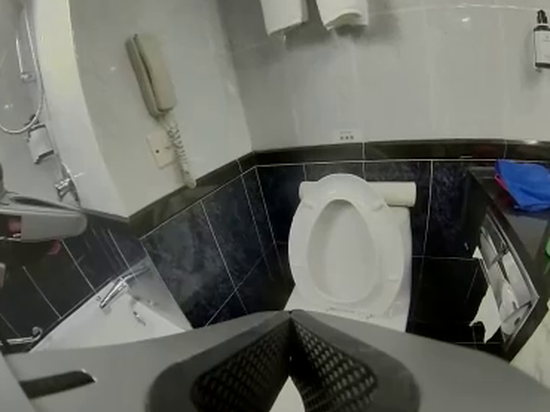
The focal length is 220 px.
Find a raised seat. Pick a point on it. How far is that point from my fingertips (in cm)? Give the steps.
Where the fingertips would meet: pixel (277, 297), depth ~ 10.7 cm
Raised seat: pixel (351, 243), depth ~ 66.1 cm
Forward = object depth - fingertip depth = 66.1 - 10.7 = 55.4 cm
Right of the fingertips ~ 19.0 cm
Down from the fingertips ~ 10.2 cm
Total distance = sqrt(forward**2 + right**2 + down**2) = sqrt(55.4**2 + 19.0**2 + 10.2**2) = 59.4 cm
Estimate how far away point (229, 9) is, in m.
0.708
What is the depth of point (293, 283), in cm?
126.4
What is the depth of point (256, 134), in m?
0.905
